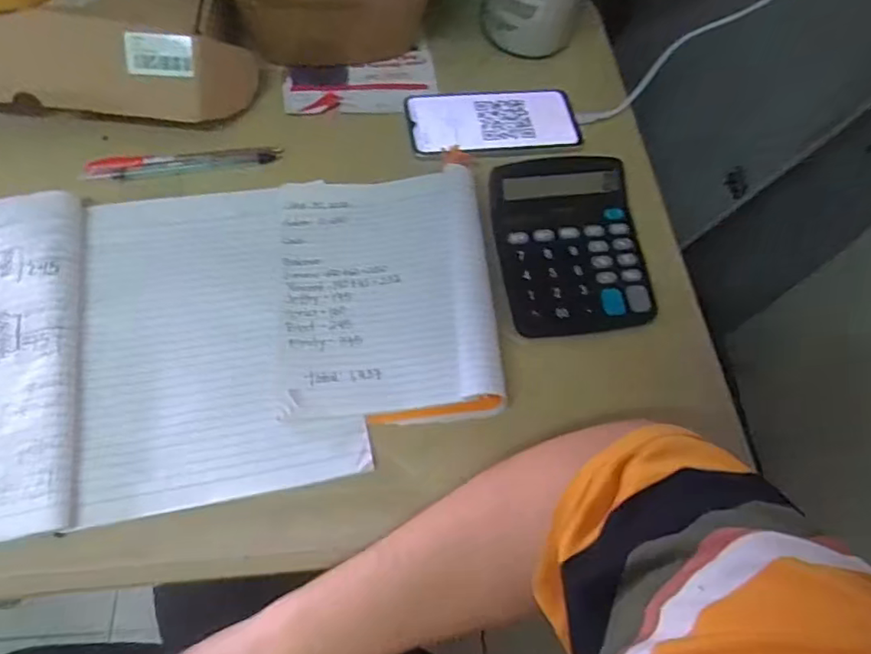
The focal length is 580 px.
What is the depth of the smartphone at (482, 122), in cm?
52.9
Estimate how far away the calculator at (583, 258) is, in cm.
45.3
